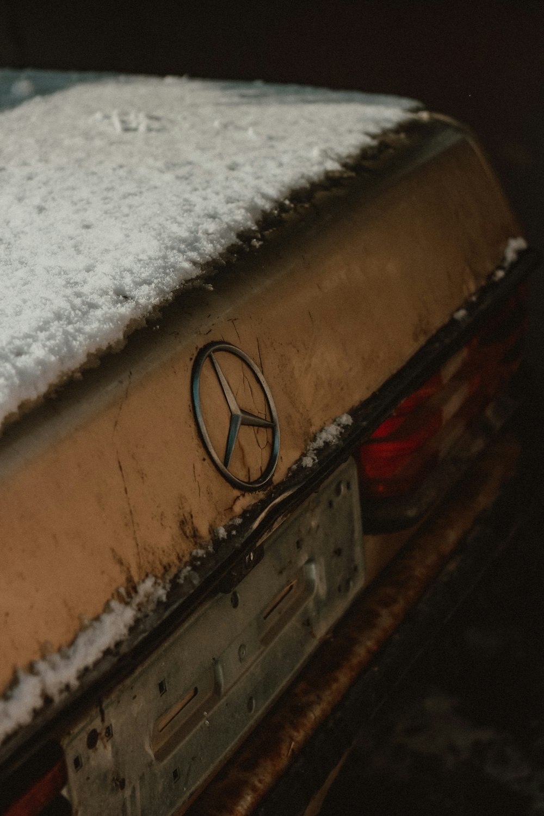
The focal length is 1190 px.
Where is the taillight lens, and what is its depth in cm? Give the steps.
Location: (444, 407)
Edge pixels: (364, 499), (525, 288)
Apparent span = sqrt((525 - 364)^2 + (499 - 288)^2) = 265 px
Actual span ≈ 21.2 cm
Distance = focal length * actual span / apparent span = 1190 * 21.2 / 265 = 95.2 cm
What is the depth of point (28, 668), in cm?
64.5
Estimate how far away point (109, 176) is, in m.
0.88
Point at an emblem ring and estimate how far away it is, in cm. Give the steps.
Location: (235, 414)
Edge pixels: (212, 342), (258, 489)
Apparent span = sqrt((258 - 212)^2 + (489 - 342)^2) = 154 px
Actual span ≈ 9.7 cm
Distance = focal length * actual span / apparent span = 1190 * 9.7 / 154 = 75.0 cm
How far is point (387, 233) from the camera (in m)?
0.89
